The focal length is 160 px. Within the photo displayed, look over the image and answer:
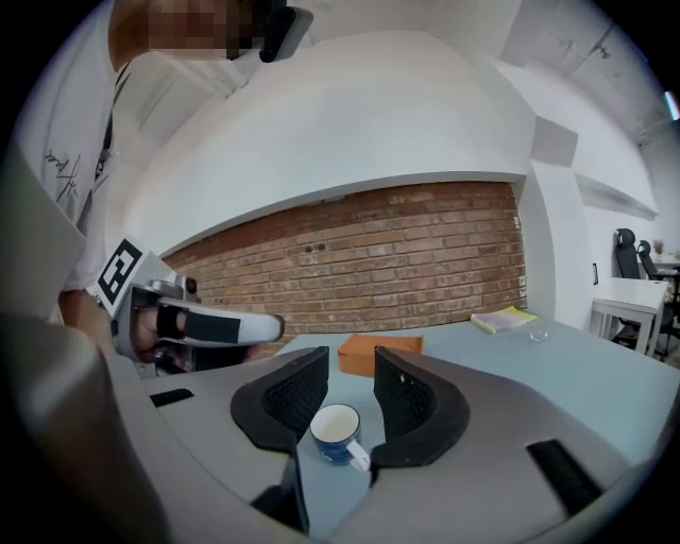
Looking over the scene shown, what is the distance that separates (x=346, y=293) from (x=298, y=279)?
262 mm

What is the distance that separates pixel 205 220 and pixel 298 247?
646 mm

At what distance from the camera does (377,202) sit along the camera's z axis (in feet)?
2.31

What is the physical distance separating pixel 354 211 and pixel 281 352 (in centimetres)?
71.1

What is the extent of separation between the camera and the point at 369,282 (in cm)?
72.5

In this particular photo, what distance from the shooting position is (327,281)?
0.77 metres

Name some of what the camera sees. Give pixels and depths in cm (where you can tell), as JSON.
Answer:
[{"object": "red brick wall", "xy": [404, 254], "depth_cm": 68.9}, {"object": "yellow-covered book", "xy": [508, 319]}]

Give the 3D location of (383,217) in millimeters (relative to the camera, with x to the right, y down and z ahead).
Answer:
(178, -243, 703)

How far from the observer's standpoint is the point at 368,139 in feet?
1.88

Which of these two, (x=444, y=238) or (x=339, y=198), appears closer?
(x=444, y=238)

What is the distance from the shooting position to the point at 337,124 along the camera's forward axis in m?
0.59

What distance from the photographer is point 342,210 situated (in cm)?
74.2

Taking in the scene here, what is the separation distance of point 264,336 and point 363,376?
0.41m

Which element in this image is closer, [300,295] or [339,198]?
[339,198]

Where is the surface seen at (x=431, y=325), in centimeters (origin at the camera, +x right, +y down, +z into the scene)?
(40.5, 25.6, 66.6)

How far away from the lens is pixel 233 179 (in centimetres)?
72.2

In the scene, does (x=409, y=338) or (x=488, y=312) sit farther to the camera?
(x=488, y=312)

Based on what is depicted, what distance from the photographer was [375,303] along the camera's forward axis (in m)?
0.72
